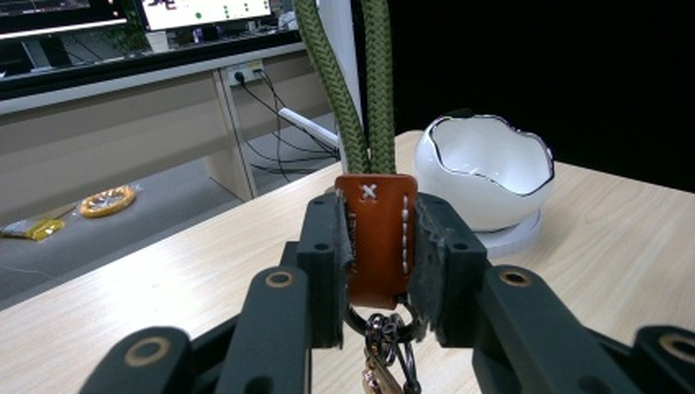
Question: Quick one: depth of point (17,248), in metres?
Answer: 1.685

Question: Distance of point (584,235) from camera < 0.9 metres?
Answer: Yes.

